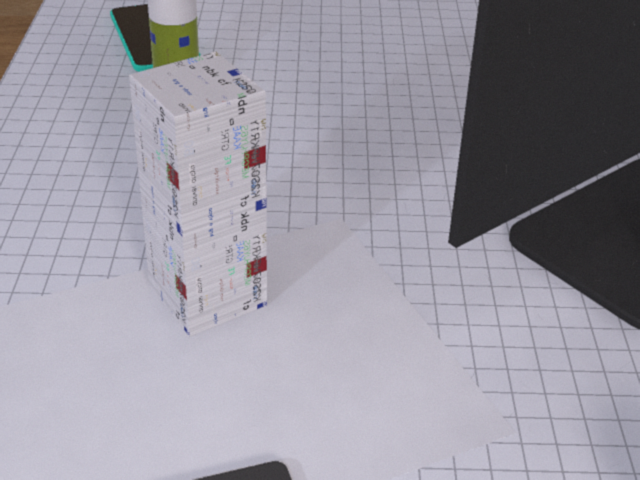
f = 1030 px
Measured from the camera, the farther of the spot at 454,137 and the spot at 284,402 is the spot at 454,137.
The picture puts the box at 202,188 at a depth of 28.6in.
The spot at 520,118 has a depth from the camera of 26.7in.
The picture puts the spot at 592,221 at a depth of 36.2in.
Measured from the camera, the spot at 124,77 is 44.5in away.
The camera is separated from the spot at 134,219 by 36.3in.
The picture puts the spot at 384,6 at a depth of 51.0in.
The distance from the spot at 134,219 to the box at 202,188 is 8.4in.
